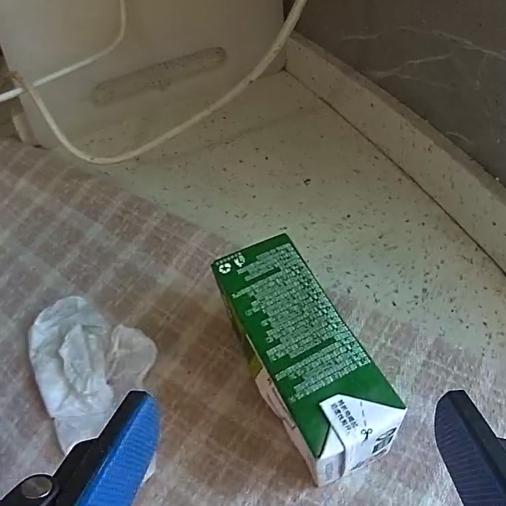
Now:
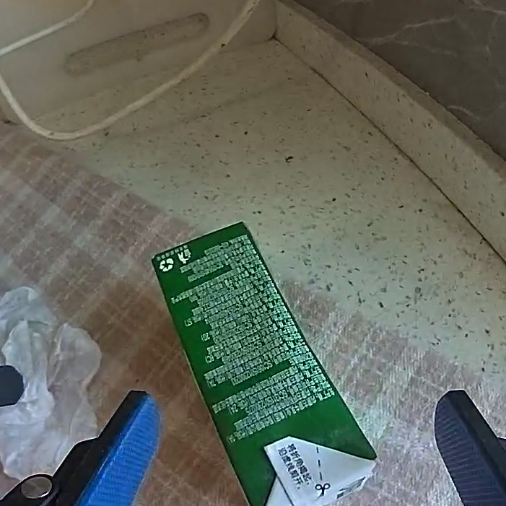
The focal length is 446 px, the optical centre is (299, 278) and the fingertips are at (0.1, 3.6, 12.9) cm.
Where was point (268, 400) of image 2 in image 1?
[320, 368]
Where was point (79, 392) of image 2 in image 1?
[136, 383]
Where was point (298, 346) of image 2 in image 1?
[340, 326]
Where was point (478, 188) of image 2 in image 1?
[472, 202]
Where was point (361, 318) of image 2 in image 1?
[379, 314]
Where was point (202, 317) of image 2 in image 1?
[260, 308]
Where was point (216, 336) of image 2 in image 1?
[273, 321]
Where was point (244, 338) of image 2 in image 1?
[296, 323]
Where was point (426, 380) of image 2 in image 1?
[436, 362]
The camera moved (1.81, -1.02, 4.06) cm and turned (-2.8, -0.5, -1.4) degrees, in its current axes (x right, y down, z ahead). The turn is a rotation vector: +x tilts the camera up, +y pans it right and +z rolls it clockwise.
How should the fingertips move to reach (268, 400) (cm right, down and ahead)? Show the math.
In image 1: (320, 368)
Lens distortion: small
With the camera's turn undone = (320, 368) rotated by (2.8, 0.5, 1.4) degrees = (322, 346)
Shift in x = 322 − 268 = 54 px
Pixels from centre = 322 − 299 = 23 px
Depth = (focal length × move right − pixels from centre × move ahead) ÷ shift = (446 × 1.81 − 23 × 4.06) ÷ 54 = (807.26 − 93.38) ÷ 54 = 713.88 ÷ 54 = 13.2 cm
Right of the camera = (x − centre x) × depth ÷ focal length = (268 − 299) × 13.2 ÷ 446 = -0.9 cm
Down from the camera = (y − centre y) × depth ÷ focal length = (400 − 278) × 13.2 ÷ 446 = 3.6 cm
Offset = (right, down, depth) − fingertips = (-0.9, 3.6, 13.2) − (0.1, 3.6, 12.9) = (-1.0, 0.0, 0.3) cm
Between the fingers? yes
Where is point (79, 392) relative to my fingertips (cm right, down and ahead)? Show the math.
In image 1: (136, 383)
Lens distortion: too large to triangulate
Estimated depth ≈ 19.5 cm
Right of the camera ≈ -10.8 cm
Down from the camera ≈ 5.6 cm
Offset = (right, down, depth) − fingertips = (-10.8, 5.6, 19.5) − (0.1, 3.6, 12.9) = (-10.9, 2.0, 6.6) cm
Between the fingers? no
